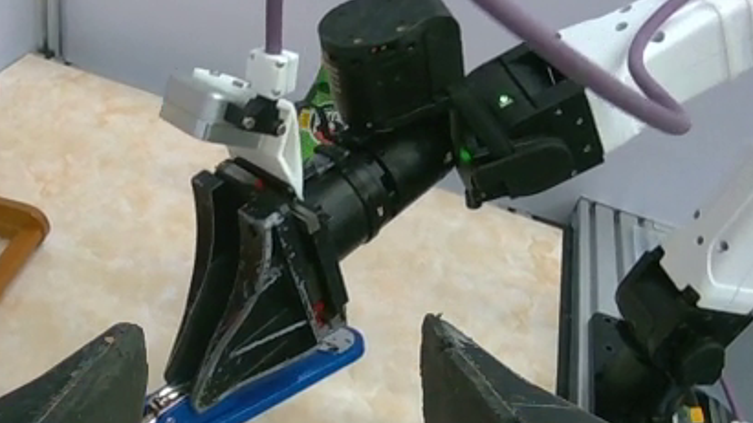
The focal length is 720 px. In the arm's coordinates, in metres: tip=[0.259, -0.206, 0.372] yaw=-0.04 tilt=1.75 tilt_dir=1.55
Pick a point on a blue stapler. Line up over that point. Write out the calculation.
Blue stapler: pixel (251, 401)
Where the gripper would land: below the picture
Gap right in the picture ~ 0.010 m
Gap up in the picture ~ 0.159 m
Picture right, in the arm's axes = (cos(yaw), sin(yaw)) = (cos(-0.04), sin(-0.04)) = (0.999, -0.040)
Picture up, in the arm's axes = (-sin(yaw), cos(yaw)) = (0.040, 0.999)
Move = gap right * picture right + gap up * picture up = 0.010 * (0.999, -0.040) + 0.159 * (0.040, 0.999) = (0.016, 0.158) m
Target = tip + move = (0.259, -0.206) + (0.016, 0.158) = (0.275, -0.048) m
Distance to move = sqrt(0.016**2 + 0.158**2) = 0.159 m
Lined up before the move (within 0.02 m)? 0.159 >= 0.02, so no
